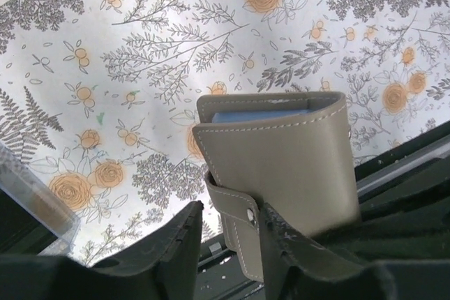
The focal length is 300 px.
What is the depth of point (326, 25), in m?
0.348
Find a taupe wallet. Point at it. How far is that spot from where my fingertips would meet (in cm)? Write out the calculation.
Where the fingertips would meet: at (228, 208), depth ≈ 14.9 cm
Taupe wallet: at (280, 158), depth ≈ 12.6 cm
Forward = object depth - fingertip depth = 12.6 - 14.9 = -2.3 cm
Right of the fingertips ≈ 2.2 cm
Down from the fingertips ≈ -2.4 cm
Straight-line distance = sqrt(forward^2 + right^2 + down^2) = sqrt((-2.3)^2 + 2.2^2 + (-2.4)^2) = 4.0 cm
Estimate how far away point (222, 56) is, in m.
0.320
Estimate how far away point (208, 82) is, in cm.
32.0
